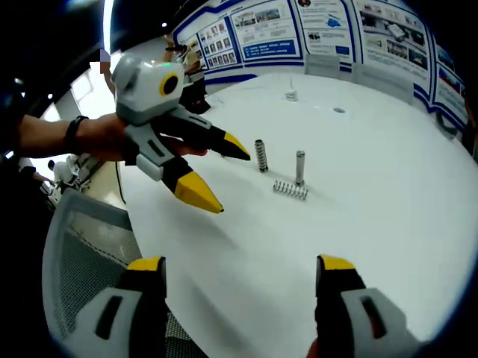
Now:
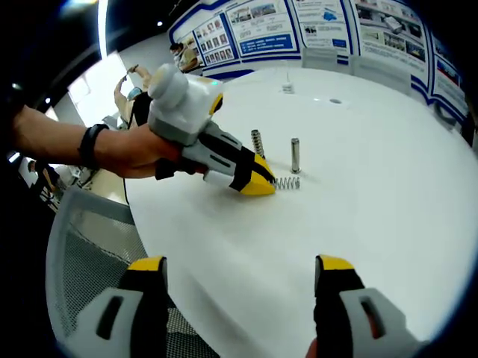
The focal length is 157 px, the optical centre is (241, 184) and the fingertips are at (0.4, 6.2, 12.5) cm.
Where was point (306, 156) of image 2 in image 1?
[311, 168]
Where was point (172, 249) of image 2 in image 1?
[170, 251]
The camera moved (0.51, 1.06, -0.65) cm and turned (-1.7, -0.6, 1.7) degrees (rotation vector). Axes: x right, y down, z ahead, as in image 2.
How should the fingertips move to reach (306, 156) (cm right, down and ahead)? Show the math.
Same point in image 1: (311, 168)
Lens distortion: small
Without the rotation = (311, 168) rotated by (1.7, 0.6, -1.7) degrees = (313, 161)
Shift in x = 313 − 306 = 7 px, too small to triangulate
Depth by eye ≈ 25.0 cm
Right of the camera ≈ 11.1 cm
Down from the camera ≈ -4.9 cm
From the fingertips = (right, down, depth) − fingertips = (11.1, -4.9, 25.0) − (0.4, 6.2, 12.5) = (10.7, -11.1, 12.5) cm
If I closed now, would that point be between the fingertips? no
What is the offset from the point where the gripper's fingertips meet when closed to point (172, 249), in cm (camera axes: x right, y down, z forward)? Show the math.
Same point in image 1: (170, 251)
Lens distortion: too large to triangulate
Depth by eye ≈ 19.8 cm
Right of the camera ≈ -10.1 cm
Down from the camera ≈ 9.4 cm
From the fingertips = (right, down, depth) − fingertips = (-10.1, 9.4, 19.8) − (0.4, 6.2, 12.5) = (-10.5, 3.2, 7.3) cm
If I closed now, would that point be between the fingertips? no
